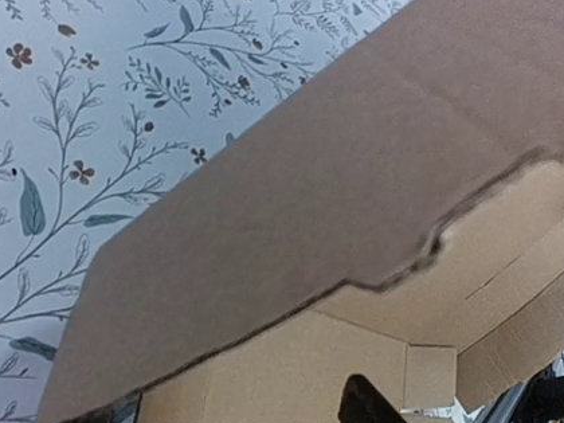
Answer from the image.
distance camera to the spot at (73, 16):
25.3 centimeters
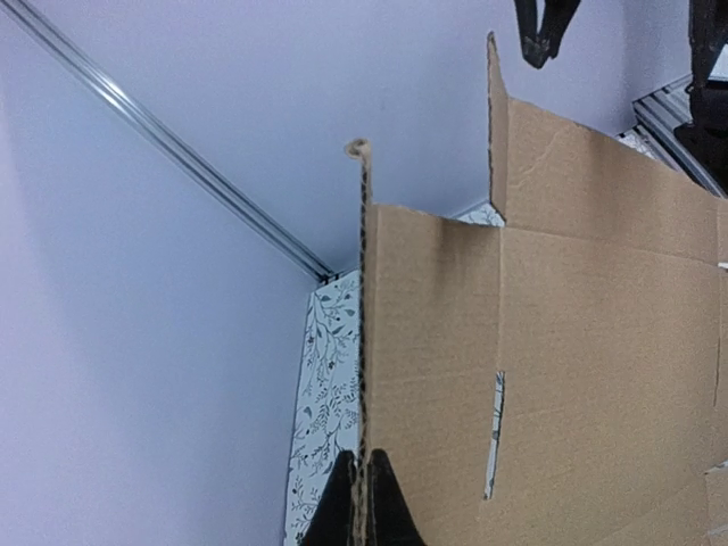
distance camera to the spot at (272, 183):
71.5 centimeters
